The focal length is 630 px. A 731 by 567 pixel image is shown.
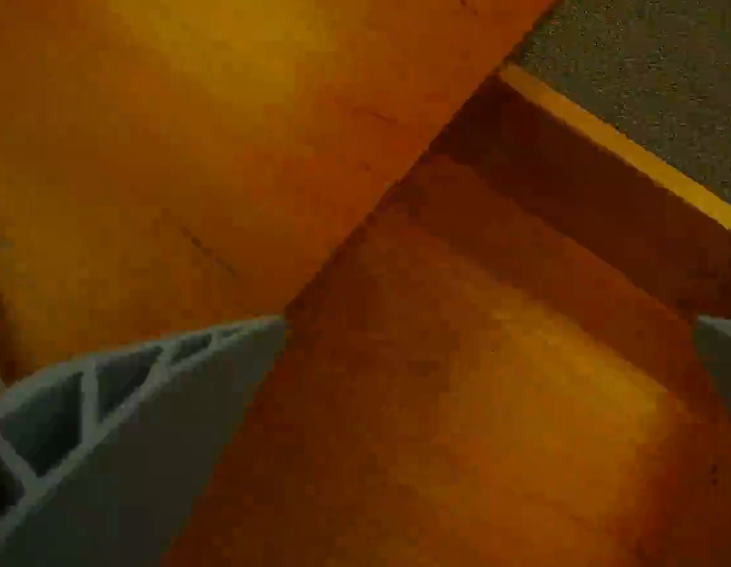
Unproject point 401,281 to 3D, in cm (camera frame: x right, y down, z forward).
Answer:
(1.7, 0.1, 31.4)

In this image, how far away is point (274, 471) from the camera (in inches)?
10.92

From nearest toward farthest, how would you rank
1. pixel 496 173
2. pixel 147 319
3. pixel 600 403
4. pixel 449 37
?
pixel 147 319 < pixel 449 37 < pixel 600 403 < pixel 496 173

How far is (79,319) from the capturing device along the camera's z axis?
19.0cm

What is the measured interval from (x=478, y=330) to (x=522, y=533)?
0.09 metres

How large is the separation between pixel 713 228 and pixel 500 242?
10.9 centimetres

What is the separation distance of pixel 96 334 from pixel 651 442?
24.6 cm

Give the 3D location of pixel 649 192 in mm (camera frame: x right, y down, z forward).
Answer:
(130, -38, 271)

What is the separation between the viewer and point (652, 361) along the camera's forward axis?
312mm

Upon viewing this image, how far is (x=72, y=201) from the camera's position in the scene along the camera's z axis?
0.20 metres

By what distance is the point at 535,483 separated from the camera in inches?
11.22

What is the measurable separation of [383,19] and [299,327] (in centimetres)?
14.3

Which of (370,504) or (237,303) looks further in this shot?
(370,504)

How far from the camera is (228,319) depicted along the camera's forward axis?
195 millimetres

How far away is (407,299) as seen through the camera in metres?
0.31

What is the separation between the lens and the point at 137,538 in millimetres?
84

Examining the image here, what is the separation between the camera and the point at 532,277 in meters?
0.32

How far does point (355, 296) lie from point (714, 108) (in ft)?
3.46

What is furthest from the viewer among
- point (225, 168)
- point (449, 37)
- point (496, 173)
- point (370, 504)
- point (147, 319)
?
point (496, 173)

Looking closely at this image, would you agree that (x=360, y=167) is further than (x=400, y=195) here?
No

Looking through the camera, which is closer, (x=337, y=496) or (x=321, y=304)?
(x=337, y=496)

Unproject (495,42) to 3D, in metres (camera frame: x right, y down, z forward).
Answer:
(0.053, -0.100, 0.250)

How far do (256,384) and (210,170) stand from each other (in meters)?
0.12
